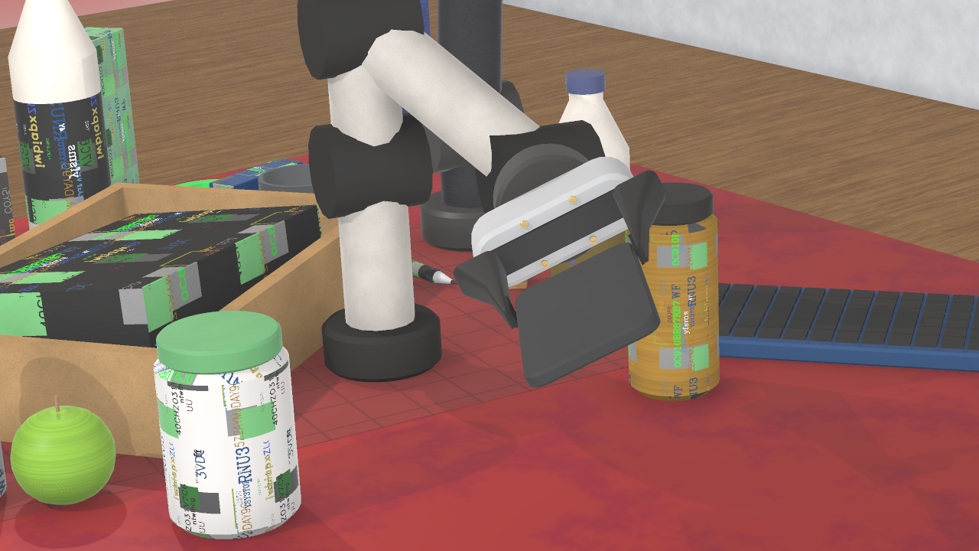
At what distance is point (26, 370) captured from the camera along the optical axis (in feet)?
4.585

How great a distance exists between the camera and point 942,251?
375.6cm

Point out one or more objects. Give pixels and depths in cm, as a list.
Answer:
- phone (583,314): 107.9 cm
- box (149,272): 144.2 cm

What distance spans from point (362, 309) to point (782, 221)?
0.493 m

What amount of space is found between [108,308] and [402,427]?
0.718 ft

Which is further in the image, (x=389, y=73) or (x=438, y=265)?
(x=438, y=265)

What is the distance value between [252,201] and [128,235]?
140 millimetres

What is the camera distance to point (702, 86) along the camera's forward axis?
16.675 ft

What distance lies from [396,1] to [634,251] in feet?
1.207

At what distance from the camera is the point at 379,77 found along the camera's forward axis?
1435 mm

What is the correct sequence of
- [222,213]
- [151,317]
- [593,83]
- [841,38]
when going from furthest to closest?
[841,38] > [222,213] > [593,83] > [151,317]

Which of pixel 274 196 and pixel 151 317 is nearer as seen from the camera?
pixel 151 317

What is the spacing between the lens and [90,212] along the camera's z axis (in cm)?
171.3

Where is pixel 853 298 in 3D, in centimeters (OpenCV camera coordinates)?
(28.1, 1.8, 157.1)

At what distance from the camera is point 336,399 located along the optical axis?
1.470 m

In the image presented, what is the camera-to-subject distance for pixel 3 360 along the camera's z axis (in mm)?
1402

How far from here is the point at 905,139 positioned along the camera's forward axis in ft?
14.807

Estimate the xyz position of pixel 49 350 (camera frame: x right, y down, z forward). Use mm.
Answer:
(-300, 51, 1386)
